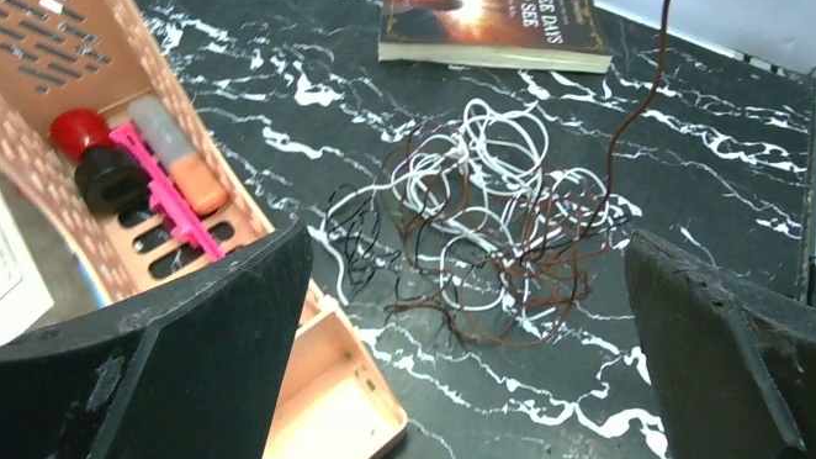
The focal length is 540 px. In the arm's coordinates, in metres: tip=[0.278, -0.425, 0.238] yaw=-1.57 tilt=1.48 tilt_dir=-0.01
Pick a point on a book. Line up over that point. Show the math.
Book: at (483, 12)
Going straight down, the gripper lands at: (421, 405)
Error right in the image ≈ 0.038 m
Error up in the image ≈ 0.344 m
Image right, in the arm's axes = (cos(yaw), sin(yaw)) = (cos(-1.57), sin(-1.57)) = (0.001, -1.000)
Image up, in the arm's axes = (-sin(yaw), cos(yaw)) = (1.000, 0.001)
Move = error right × image right + error up × image up = 0.038 × (0.001, -1.000) + 0.344 × (1.000, 0.001) = (0.344, -0.038) m
Target = tip + move = (0.278, -0.425) + (0.344, -0.038) = (0.622, -0.463) m
Length of the move = √(0.344² + (-0.038)²) = 0.346 m
Lined up before moving (within 0.02 m)? 0.346 ≥ 0.02, so no
